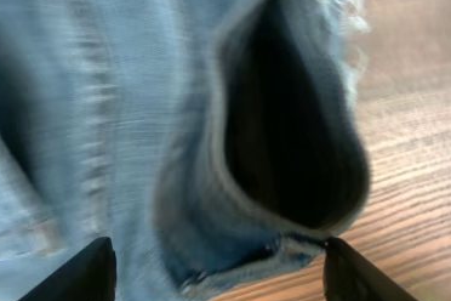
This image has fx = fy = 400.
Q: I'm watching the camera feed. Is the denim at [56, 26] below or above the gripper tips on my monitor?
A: The denim at [56, 26] appears above the gripper tips in the image.
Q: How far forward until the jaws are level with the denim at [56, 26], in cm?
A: Looks like 11.5 cm.
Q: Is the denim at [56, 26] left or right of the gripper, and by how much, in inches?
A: It comes to 3.1 in left.
